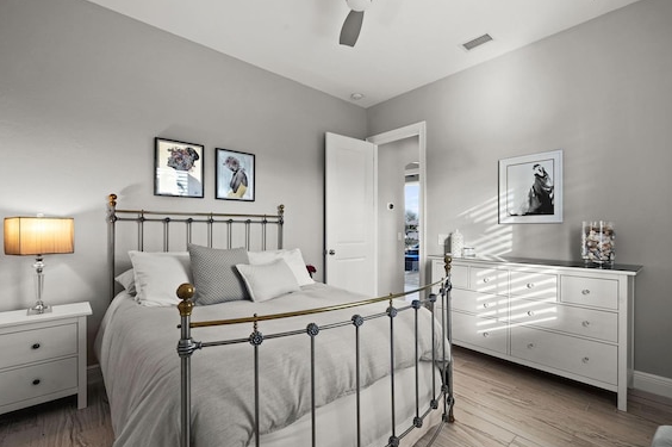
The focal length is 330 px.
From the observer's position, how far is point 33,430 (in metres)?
2.05

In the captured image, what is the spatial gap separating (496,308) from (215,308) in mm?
2287

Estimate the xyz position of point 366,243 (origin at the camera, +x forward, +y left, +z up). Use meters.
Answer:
(4.34, -0.41, -0.27)

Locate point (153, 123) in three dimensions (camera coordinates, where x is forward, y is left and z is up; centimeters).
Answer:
(295, 157, 86)

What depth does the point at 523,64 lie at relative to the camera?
310 cm

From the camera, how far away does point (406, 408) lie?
1760 millimetres

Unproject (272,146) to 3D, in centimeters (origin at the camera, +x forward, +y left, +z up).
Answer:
(371, 70, 85)

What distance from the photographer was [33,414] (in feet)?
7.34

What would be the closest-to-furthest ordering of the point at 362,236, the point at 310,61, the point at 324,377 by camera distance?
the point at 324,377 < the point at 310,61 < the point at 362,236

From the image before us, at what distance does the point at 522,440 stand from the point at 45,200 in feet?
11.5

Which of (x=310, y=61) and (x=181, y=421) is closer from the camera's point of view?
(x=181, y=421)

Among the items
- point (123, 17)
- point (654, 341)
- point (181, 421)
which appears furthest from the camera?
point (123, 17)

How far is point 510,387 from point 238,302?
217 centimetres

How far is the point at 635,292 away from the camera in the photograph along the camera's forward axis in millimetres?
2441

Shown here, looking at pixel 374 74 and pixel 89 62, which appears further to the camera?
pixel 374 74

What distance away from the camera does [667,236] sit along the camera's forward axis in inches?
90.7

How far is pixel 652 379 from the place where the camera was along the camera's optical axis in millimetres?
2326

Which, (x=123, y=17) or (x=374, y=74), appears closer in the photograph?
(x=123, y=17)

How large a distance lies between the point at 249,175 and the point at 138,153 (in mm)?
988

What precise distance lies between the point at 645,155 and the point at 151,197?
3.97 m

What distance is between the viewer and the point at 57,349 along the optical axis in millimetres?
2199

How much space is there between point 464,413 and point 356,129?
3581 millimetres

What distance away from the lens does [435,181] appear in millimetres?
3814
